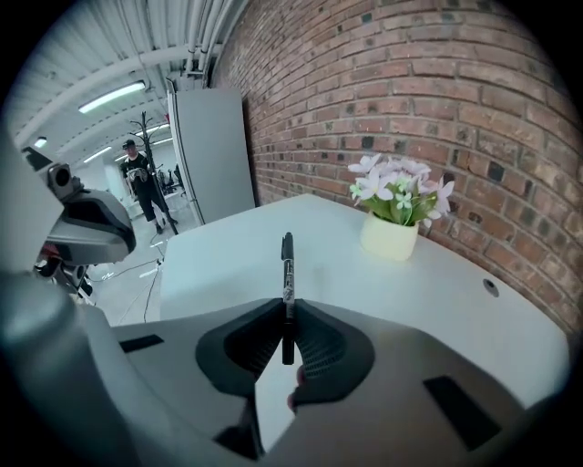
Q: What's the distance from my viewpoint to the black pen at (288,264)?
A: About 14.4 centimetres
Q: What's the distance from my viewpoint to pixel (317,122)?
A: About 49.5 centimetres
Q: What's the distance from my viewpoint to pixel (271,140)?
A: About 82.2 centimetres
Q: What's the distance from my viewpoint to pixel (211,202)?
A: About 104.8 centimetres
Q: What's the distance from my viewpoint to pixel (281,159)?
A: About 80.4 centimetres
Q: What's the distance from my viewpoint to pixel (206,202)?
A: About 102.0 centimetres
